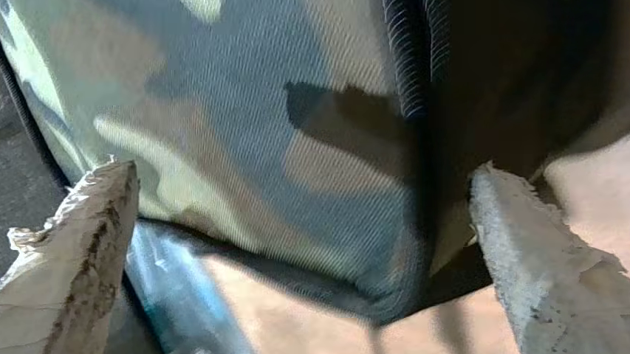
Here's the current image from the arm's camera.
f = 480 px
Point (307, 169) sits 15 cm from the camera.
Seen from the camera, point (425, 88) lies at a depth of 12 cm.
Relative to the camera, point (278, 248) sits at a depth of 19 cm.
